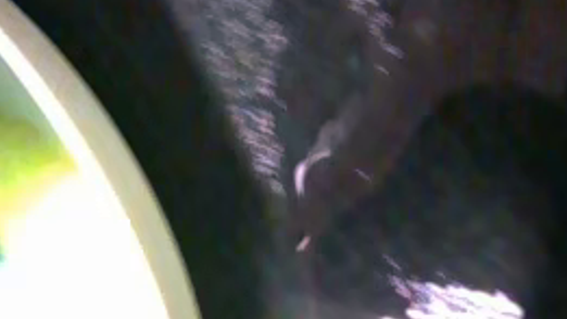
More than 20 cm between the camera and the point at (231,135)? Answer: No
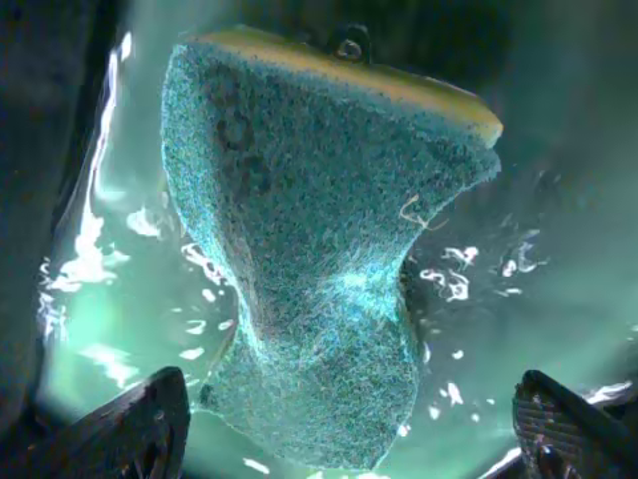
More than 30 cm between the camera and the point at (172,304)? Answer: No
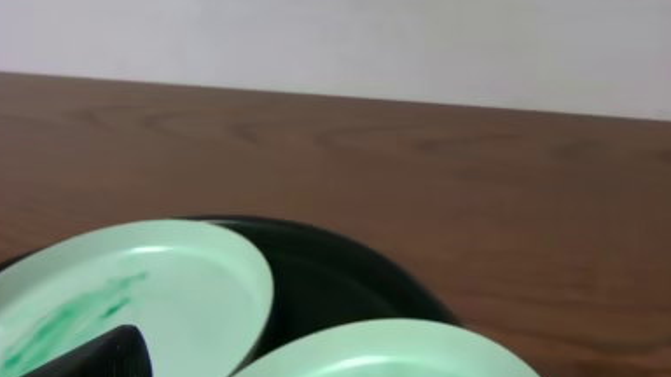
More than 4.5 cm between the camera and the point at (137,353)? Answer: Yes
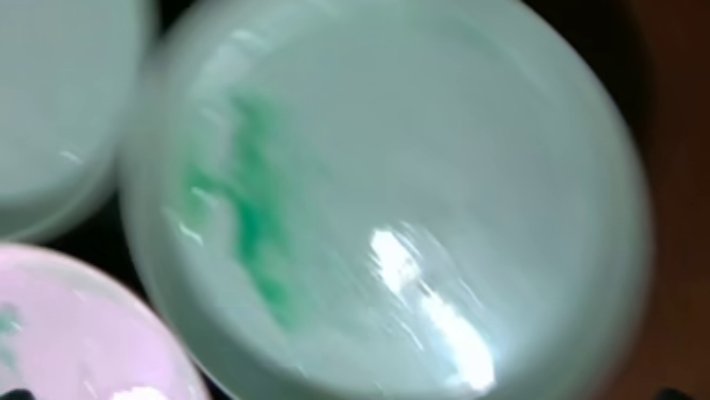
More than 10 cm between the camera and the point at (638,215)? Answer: Yes
